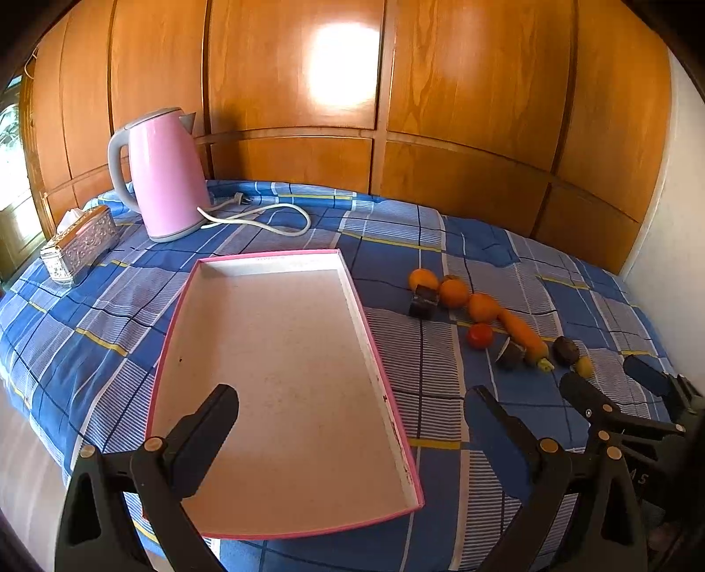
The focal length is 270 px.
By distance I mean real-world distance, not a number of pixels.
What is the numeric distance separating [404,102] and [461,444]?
534mm

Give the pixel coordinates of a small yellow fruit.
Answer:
(584, 366)

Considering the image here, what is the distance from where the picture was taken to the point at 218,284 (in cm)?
31.2

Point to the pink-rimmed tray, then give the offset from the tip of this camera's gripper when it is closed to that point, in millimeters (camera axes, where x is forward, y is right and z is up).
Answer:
(282, 387), offset (90, -58, -35)

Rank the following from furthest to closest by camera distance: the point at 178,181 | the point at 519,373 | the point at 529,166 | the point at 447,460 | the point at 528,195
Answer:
the point at 528,195 → the point at 529,166 → the point at 178,181 → the point at 519,373 → the point at 447,460

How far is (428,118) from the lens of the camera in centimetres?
40.3

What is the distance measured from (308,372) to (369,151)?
0.441 metres

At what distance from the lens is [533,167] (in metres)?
0.416

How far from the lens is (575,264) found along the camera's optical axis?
440 millimetres

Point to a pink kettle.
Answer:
(165, 176)

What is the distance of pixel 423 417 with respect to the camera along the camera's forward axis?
0.689 ft

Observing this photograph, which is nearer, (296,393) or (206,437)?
(206,437)

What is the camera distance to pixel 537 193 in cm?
45.0

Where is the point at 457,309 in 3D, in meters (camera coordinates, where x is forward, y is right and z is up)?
(0.325, 0.136, -0.003)

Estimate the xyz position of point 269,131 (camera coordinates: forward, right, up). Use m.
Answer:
(0.461, -0.168, 0.366)

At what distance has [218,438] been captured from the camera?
8.2 centimetres

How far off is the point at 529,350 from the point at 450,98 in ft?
1.475

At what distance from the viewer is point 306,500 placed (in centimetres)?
15.2

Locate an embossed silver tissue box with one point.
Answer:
[82,247]

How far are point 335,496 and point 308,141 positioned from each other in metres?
0.566

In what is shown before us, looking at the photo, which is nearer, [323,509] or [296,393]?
[323,509]
